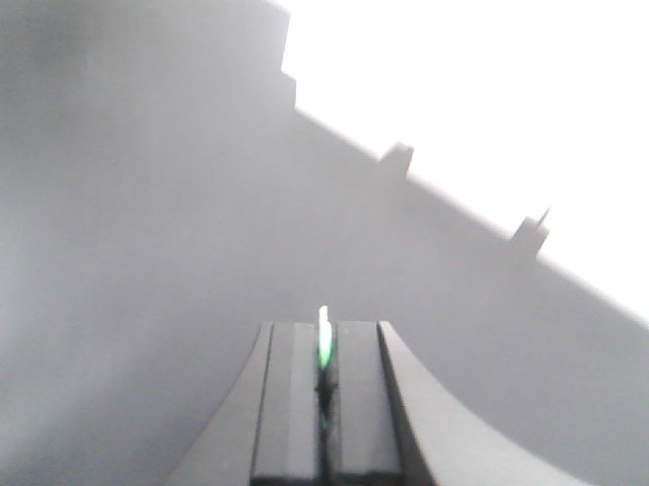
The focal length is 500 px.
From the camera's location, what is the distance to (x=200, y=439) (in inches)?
3.11

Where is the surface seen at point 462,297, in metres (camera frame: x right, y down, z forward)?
(0.115, 0.059, 0.417)

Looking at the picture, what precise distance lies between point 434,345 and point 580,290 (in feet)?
0.48

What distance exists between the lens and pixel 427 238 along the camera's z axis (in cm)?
44.0

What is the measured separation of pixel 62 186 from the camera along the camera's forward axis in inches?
18.62

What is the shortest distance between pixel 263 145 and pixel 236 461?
0.52 m

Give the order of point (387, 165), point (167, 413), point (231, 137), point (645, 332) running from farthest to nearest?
point (231, 137), point (387, 165), point (645, 332), point (167, 413)

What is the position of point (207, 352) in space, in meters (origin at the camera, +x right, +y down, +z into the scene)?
(-0.087, 0.095, 0.376)

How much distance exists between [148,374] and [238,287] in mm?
103

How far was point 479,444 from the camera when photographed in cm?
7.2

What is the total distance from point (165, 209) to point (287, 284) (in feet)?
0.47

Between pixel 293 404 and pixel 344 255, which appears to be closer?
pixel 293 404

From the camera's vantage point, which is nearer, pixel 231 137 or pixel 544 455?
pixel 544 455

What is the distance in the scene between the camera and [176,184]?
1.666 feet

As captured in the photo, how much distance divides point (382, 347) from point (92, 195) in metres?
0.43

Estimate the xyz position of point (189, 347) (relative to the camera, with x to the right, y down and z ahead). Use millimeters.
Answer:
(-101, 91, 376)

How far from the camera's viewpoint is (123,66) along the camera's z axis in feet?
2.14

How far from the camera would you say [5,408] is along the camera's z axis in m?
0.32

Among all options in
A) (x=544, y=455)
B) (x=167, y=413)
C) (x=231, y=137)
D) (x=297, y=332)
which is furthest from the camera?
(x=231, y=137)

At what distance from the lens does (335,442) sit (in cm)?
8.2

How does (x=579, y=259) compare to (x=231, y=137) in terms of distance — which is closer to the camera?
(x=579, y=259)

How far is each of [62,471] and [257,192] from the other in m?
0.29

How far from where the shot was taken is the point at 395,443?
0.08 metres
